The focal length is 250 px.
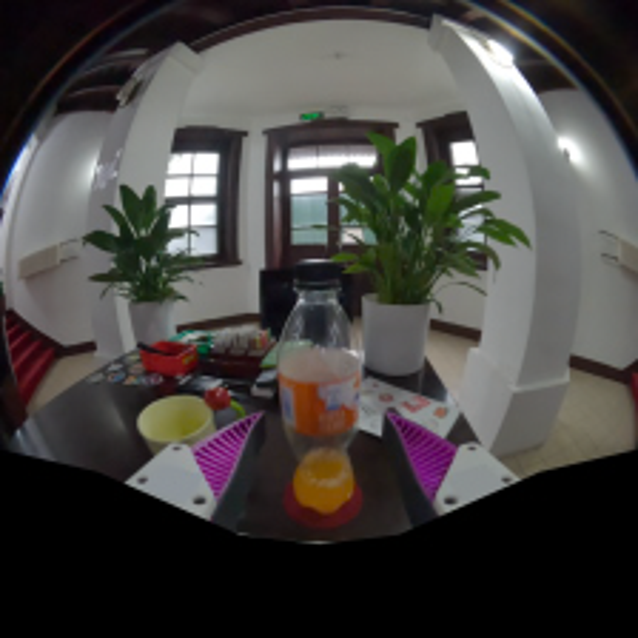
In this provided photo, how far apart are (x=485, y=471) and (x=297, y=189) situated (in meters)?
4.307

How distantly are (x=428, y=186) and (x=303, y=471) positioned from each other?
25.31 inches

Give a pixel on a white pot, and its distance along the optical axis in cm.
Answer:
(397, 337), 54.0 cm

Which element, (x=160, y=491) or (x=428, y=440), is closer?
(x=160, y=491)

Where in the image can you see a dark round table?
(101,428)

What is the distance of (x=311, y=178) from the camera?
11.930 ft

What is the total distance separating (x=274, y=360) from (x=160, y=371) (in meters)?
0.315

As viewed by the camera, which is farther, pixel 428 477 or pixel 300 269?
pixel 300 269

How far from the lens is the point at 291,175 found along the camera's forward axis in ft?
11.940

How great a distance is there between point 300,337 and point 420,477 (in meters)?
0.122

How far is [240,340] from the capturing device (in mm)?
606

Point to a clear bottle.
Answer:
[320,385]

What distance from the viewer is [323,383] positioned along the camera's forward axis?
0.556 ft

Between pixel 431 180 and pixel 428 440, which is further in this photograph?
pixel 431 180

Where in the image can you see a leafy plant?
(417,223)

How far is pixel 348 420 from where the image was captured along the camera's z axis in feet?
0.605

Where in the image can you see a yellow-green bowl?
(178, 420)

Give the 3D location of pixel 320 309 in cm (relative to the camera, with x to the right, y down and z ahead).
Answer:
(0.0, -0.6, 17.7)

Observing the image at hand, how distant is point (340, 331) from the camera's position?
0.178 meters

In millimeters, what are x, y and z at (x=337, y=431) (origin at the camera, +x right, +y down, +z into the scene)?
(13, 90, 182)

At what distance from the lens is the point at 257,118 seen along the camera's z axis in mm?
3035

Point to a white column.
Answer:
(528, 215)

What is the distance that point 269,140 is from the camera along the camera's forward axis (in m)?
3.193
